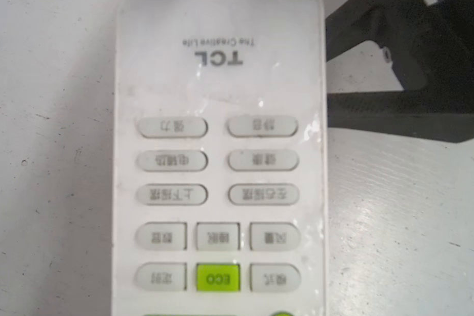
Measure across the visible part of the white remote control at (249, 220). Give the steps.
Physical span ≈ 5.5 cm
Opposite edges: (111, 220), (327, 220)
Span in pixels = 327 − 111 = 216 px
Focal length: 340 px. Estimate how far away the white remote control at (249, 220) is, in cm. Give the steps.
Depth = focal length × physical span ÷ span in pixels = 340 × 5.5 ÷ 216 = 8.7 cm
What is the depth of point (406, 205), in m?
0.21
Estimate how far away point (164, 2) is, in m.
0.09
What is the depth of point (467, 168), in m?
0.22
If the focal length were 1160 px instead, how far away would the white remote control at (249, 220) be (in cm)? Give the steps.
Depth = focal length × physical span ÷ span in pixels = 1160 × 5.5 ÷ 216 = 29.5 cm
